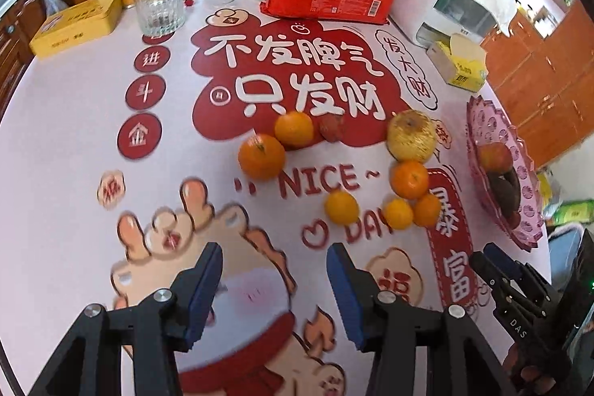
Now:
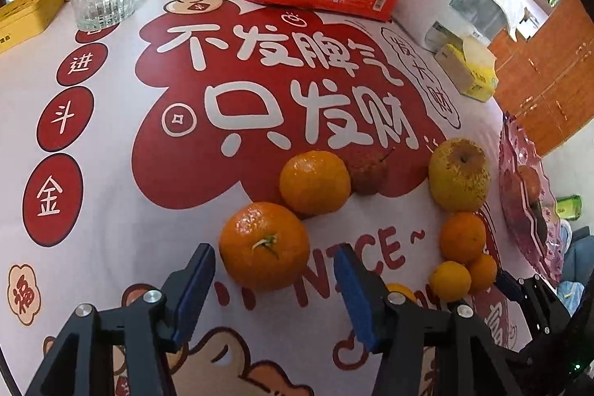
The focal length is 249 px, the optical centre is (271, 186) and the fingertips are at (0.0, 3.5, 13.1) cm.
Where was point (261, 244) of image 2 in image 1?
[257, 147]
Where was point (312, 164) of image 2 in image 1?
[290, 117]
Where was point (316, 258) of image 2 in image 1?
[294, 172]
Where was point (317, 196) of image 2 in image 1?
[294, 136]
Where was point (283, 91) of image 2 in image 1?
[285, 81]
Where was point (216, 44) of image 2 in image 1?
[243, 50]
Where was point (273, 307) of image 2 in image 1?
[265, 195]
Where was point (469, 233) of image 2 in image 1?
[411, 174]
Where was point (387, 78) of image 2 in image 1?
[368, 71]
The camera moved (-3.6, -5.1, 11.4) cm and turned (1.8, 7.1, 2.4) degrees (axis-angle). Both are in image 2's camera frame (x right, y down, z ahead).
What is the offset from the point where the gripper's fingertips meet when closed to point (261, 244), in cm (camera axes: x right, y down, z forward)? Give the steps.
Same point in image 1: (257, 147)
Lens distortion: small
Without the rotation = (257, 147) rotated by (-1.8, -7.1, -2.4) degrees = (224, 156)
Parallax in y = 156 − 244 = -88 px
Pixels from centre = 156 − 186 = -30 px
Depth = (focal length × move down − pixels from centre × move ahead) / parallax = (249 × (-5.1) − (-30) × 11.4) / (-88) = (-1269.9 − (-342)) / (-88) = -927.9 / (-88) = 10.5 cm
Right of the camera = (x − centre x) × depth / focal length = (261 − 271) × 10.5 / 249 = -0.4 cm
Down from the camera = (y − centre y) × depth / focal length = (244 − 186) × 10.5 / 249 = 2.4 cm
Offset = (right, down, depth) − fingertips = (-0.4, 2.4, 10.5) − (0.0, 3.5, 13.1) = (-0.4, -1.1, -2.6) cm
Would closing now pinch that exact spot? maybe
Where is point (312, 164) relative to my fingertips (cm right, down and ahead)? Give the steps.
Same point in image 1: (290, 117)
Lens distortion: small
Without the rotation = (290, 117) rotated by (-1.8, -7.1, -2.4) degrees = (256, 125)
Parallax in x = 256 − 312 = -56 px
Pixels from centre = 256 − 271 = -15 px
Depth = (focal length × move right − pixels from centre × move ahead) / parallax = (249 × (-3.6) − (-15) × 11.4) / (-56) = (-896.4 − (-171)) / (-56) = -725.4 / (-56) = 13.0 cm
Right of the camera = (x − centre x) × depth / focal length = (312 − 271) × 13.0 / 249 = 2.1 cm
Down from the camera = (y − centre y) × depth / focal length = (164 − 186) × 13.0 / 249 = -1.1 cm
Offset = (right, down, depth) − fingertips = (2.1, -1.1, 13.0) − (0.0, 3.5, 13.1) = (2.1, -4.6, -0.1) cm
Would closing now pinch that exact spot? no
